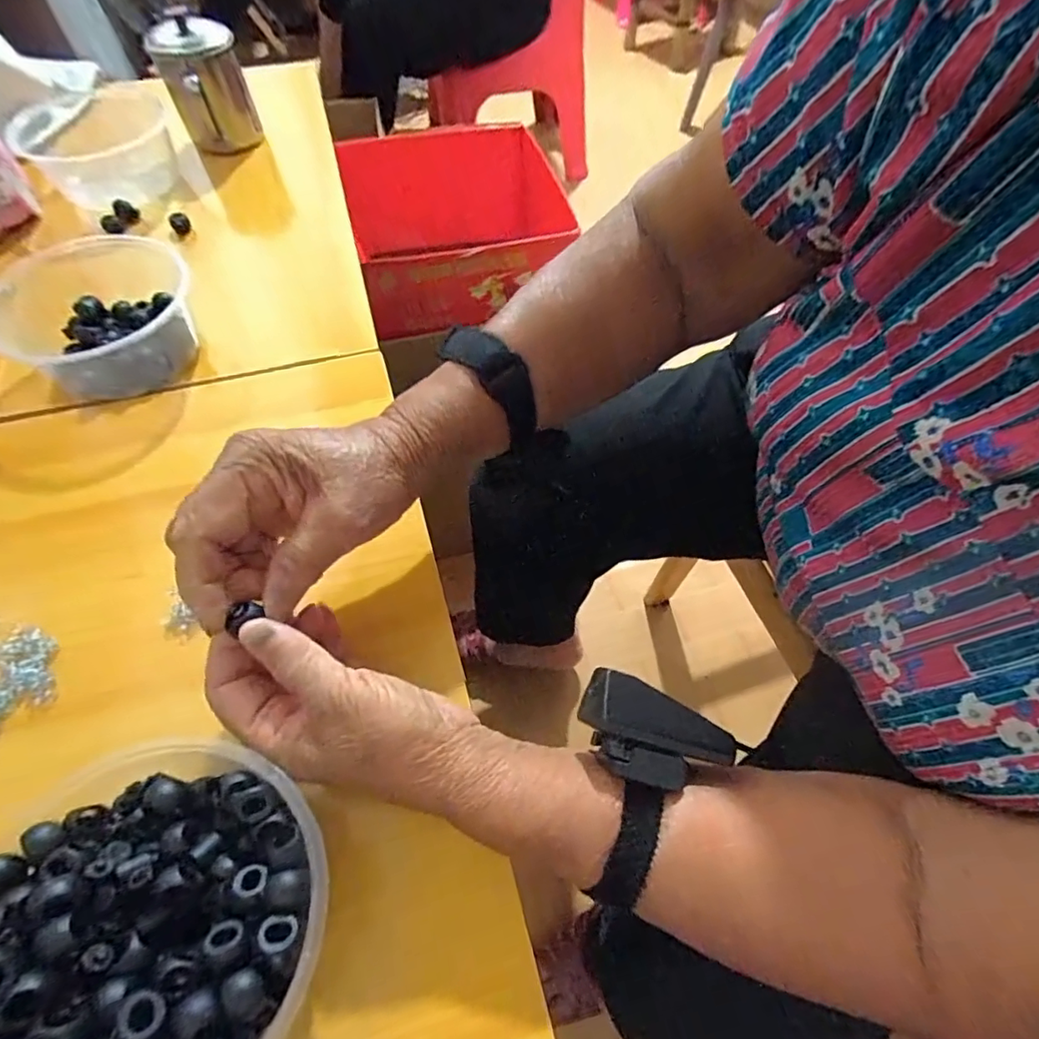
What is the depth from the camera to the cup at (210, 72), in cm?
56.3
